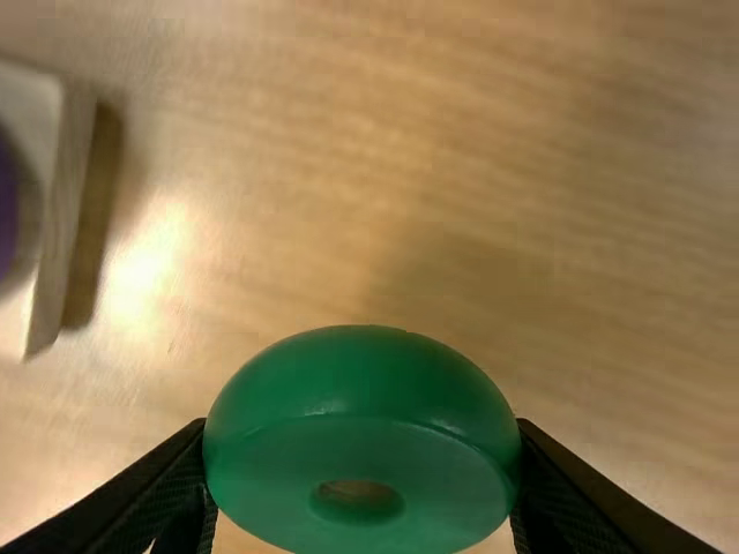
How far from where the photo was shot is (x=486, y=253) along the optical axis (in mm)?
148

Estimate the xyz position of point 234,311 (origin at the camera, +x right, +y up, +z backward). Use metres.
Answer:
(-0.043, -0.011, -0.152)

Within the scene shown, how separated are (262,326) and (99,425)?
0.240 feet

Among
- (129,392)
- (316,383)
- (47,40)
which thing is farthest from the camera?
(129,392)

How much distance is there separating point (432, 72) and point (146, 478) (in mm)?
126

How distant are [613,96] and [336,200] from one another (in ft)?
0.299

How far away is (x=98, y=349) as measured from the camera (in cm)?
15.5

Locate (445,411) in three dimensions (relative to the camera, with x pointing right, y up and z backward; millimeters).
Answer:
(13, -21, -71)

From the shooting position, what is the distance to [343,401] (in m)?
0.069

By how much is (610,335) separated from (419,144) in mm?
94

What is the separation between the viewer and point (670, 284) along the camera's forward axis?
0.151 m

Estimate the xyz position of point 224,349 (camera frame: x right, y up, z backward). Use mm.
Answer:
(-48, -24, -156)

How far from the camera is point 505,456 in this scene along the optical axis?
7.5 centimetres

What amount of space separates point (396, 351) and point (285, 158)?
0.285 ft

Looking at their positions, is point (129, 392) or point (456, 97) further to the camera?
point (129, 392)

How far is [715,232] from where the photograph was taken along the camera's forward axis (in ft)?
0.482

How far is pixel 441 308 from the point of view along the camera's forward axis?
15.3 cm

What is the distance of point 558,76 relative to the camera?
0.135 metres

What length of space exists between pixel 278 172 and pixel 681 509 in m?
0.199

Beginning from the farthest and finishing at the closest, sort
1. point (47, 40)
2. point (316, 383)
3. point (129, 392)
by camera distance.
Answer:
point (129, 392)
point (47, 40)
point (316, 383)

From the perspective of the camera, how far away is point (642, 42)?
0.435 feet

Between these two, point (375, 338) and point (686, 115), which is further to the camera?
point (686, 115)

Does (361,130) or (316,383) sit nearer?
(316,383)
